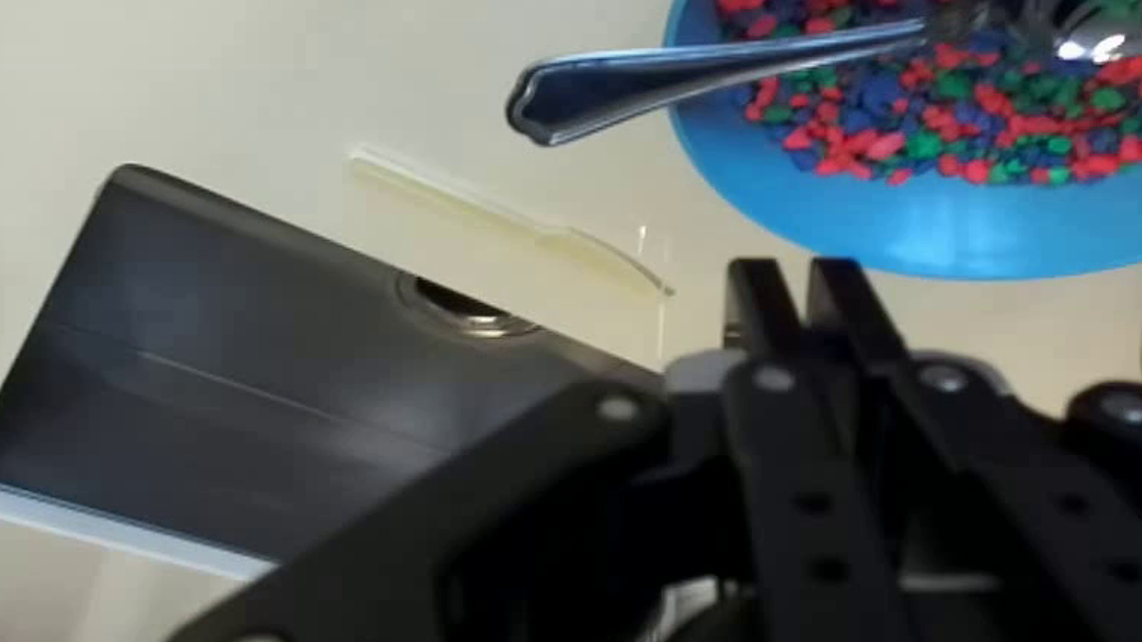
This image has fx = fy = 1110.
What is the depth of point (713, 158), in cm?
30.5
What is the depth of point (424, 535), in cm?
9.9
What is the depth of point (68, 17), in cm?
37.9
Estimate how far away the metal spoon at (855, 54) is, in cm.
27.8
